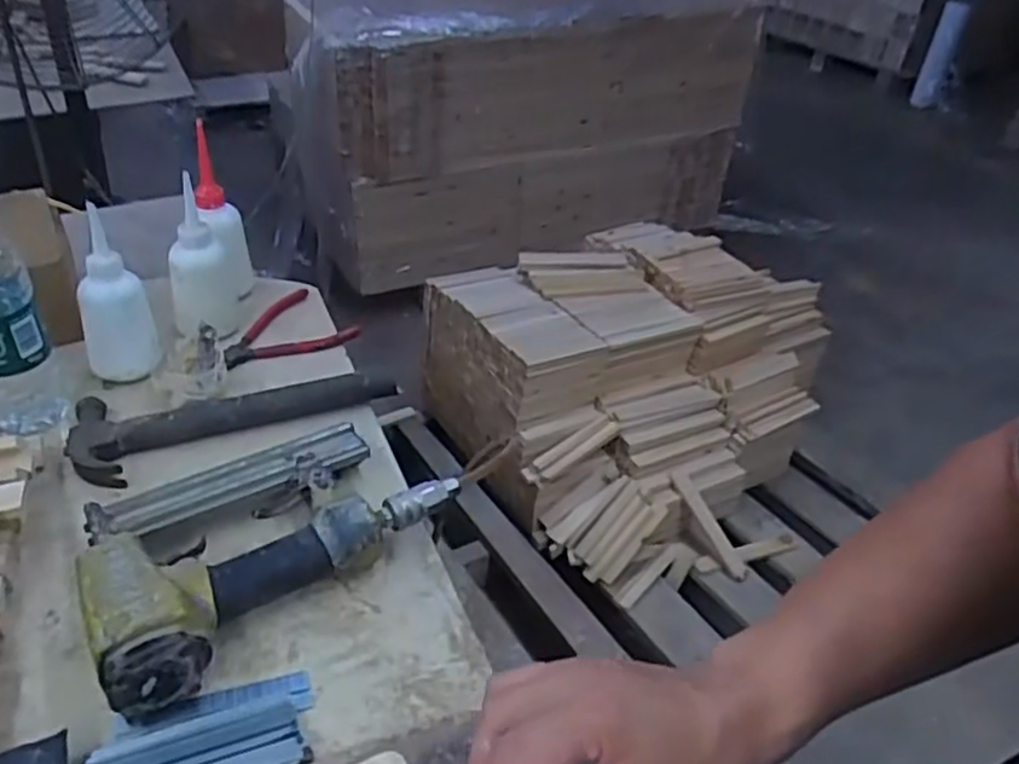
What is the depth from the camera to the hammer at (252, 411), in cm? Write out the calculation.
Edge pixels: (78, 421), (399, 393)
Physical size across the line of sight ≈ 28.0 cm
Size in the image = sqrt((399 - 78)^2 + (421 - 393)^2) = 322 px
Focal length ≈ 780 px
Depth = focal length * physical size / size in the image = 780 * 28.0 / 322 = 67.8 cm
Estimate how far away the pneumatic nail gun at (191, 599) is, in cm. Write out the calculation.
Edge pixels: (86, 508), (461, 482)
Physical size across the line of sight ≈ 26.6 cm
Size in the image = sqrt((461 - 86)^2 + (508 - 482)^2) = 376 px
Depth = focal length * physical size / size in the image = 780 * 26.6 / 376 = 55.2 cm
